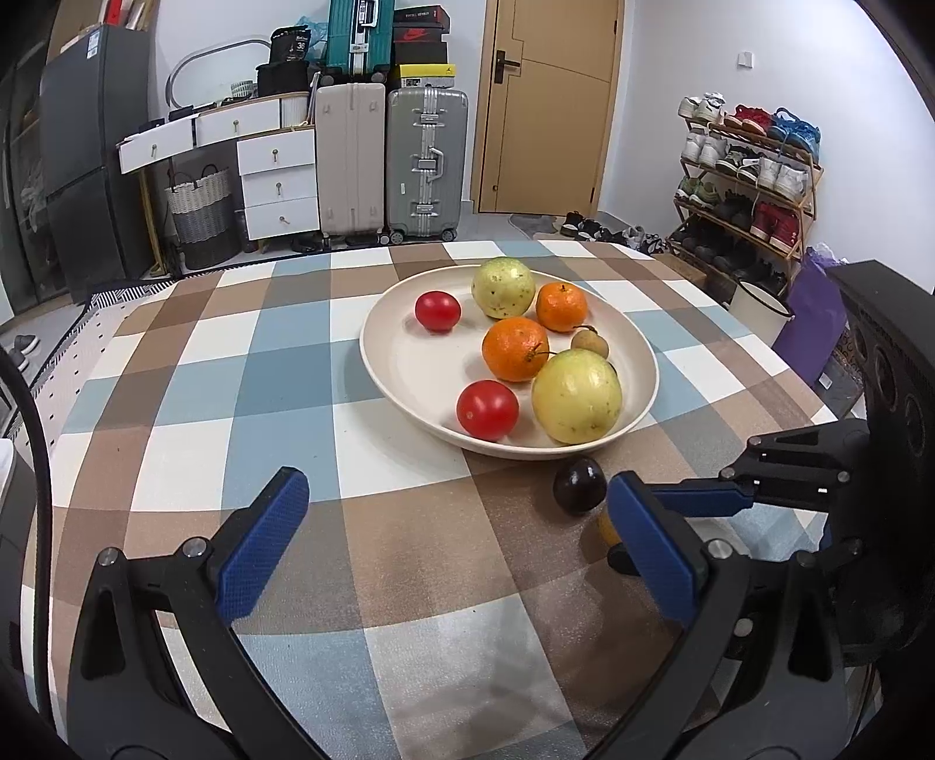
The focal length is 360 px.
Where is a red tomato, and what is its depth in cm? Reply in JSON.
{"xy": [488, 407], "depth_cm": 17.3}
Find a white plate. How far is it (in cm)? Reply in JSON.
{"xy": [420, 370], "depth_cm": 22.9}
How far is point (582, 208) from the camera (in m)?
2.199
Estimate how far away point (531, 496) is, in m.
0.167
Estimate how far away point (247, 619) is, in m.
0.102
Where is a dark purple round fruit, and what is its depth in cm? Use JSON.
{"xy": [579, 486], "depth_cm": 14.7}
